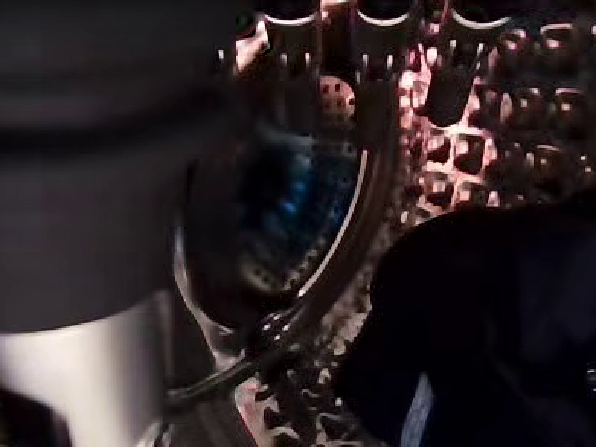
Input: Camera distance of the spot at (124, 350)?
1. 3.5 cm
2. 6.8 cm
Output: 2. 6.8 cm
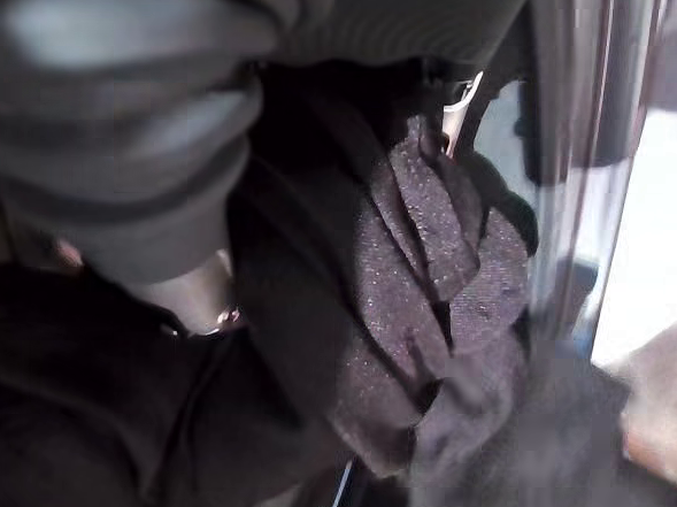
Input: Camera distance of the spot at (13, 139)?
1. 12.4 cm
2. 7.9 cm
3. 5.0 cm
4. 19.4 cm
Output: 3. 5.0 cm
